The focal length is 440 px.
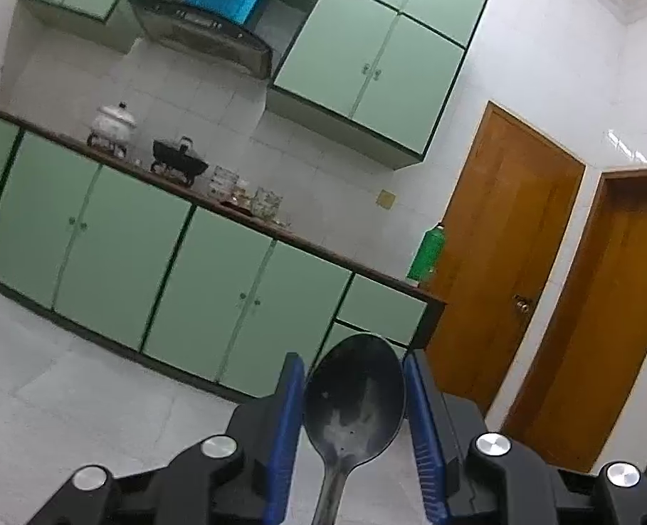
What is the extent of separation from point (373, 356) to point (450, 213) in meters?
2.51

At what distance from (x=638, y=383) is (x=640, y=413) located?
161 mm

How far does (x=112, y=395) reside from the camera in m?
1.43

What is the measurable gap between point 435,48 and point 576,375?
2.07m

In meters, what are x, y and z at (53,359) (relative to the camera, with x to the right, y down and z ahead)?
(-1.051, 0.378, 1.427)

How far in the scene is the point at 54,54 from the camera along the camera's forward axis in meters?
2.02

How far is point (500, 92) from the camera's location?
246.2 centimetres

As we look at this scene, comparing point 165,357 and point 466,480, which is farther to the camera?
point 165,357

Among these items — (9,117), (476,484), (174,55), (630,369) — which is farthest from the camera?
(174,55)

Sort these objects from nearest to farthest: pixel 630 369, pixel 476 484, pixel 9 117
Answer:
1. pixel 476 484
2. pixel 9 117
3. pixel 630 369

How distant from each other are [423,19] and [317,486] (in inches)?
83.82

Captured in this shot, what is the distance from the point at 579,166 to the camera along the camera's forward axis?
8.574ft

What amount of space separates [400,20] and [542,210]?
1.55 meters

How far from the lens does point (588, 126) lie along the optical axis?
8.508ft

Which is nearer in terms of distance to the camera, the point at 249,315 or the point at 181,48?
the point at 249,315

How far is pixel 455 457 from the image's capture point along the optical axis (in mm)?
79

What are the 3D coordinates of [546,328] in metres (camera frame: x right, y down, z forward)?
(1.426, 0.434, 2.531)

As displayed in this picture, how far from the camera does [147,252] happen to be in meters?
1.75

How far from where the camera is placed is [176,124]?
2203mm

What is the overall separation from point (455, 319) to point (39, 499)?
92.93 inches

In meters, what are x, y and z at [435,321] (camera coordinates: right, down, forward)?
(0.513, 0.277, 1.959)

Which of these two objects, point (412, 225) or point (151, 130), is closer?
point (151, 130)

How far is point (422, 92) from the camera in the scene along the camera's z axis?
1.93 metres
